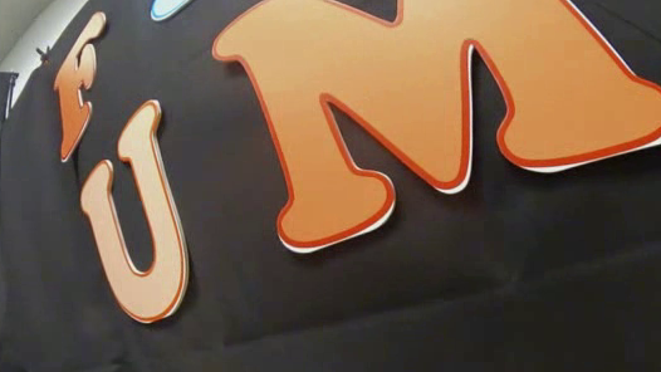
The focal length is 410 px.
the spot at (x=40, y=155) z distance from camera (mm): 733
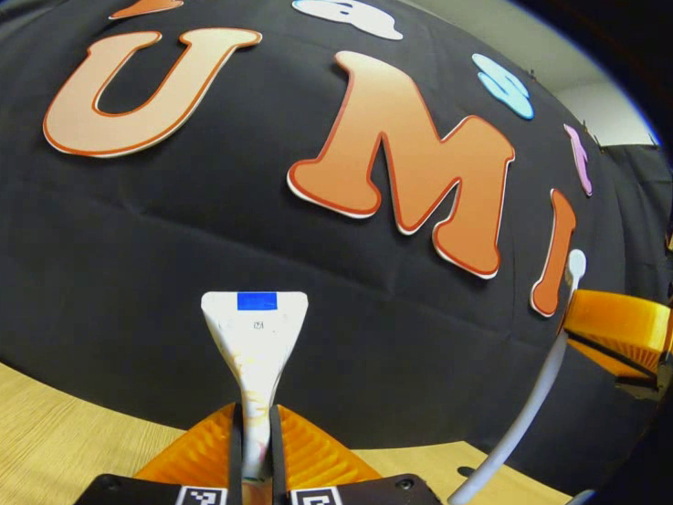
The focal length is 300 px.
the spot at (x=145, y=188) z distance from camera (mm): 311
